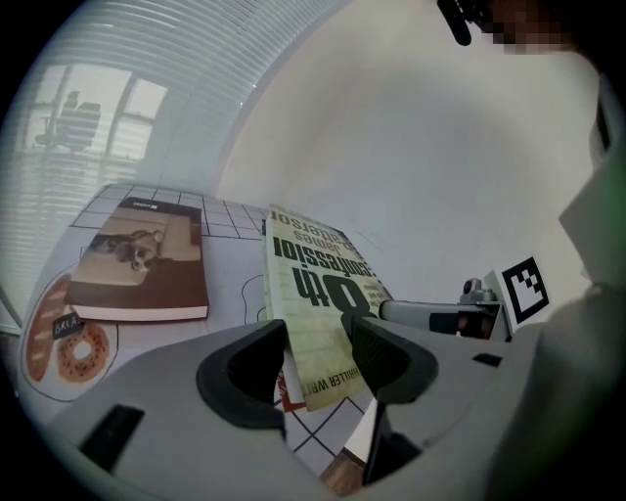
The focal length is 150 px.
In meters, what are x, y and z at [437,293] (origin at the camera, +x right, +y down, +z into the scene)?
(0.295, 0.105, 0.287)

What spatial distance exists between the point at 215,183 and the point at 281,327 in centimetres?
48.8

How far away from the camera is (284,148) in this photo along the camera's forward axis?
45.5 centimetres

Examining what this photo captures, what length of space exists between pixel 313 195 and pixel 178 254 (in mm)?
450

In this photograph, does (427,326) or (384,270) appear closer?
(427,326)

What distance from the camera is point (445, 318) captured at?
9.4 centimetres

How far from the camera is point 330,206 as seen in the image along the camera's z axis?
47.4cm

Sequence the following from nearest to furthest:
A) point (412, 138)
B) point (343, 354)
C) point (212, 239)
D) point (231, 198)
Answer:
point (343, 354) → point (212, 239) → point (412, 138) → point (231, 198)

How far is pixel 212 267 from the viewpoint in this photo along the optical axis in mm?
209

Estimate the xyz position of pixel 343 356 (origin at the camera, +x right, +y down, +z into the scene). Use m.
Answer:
(0.021, 0.079, 0.093)

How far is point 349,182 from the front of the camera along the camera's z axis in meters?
0.434

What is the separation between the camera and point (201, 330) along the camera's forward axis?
0.424ft

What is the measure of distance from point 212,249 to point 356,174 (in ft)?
1.416

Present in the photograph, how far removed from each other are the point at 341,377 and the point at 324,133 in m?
0.681

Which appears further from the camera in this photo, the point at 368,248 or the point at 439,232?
the point at 368,248

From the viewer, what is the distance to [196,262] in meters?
0.163

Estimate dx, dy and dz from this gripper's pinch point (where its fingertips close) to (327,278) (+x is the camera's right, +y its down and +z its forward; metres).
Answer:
(0.005, -0.024, 0.036)

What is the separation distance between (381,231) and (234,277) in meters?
0.361

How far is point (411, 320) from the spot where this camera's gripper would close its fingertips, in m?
0.084

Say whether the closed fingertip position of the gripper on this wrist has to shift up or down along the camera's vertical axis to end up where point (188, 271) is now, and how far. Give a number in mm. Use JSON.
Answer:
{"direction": "up", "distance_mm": 26}

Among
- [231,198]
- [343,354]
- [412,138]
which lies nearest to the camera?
[343,354]

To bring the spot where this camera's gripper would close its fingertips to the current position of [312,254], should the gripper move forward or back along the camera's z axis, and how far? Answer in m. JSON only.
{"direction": "forward", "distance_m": 0.045}

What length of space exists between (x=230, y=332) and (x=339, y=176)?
1.634ft

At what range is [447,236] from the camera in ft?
0.917

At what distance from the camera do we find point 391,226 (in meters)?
0.361

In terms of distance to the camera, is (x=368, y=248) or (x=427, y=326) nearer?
(x=427, y=326)

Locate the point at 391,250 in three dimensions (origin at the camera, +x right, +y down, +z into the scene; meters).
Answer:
(0.201, 0.002, 0.359)
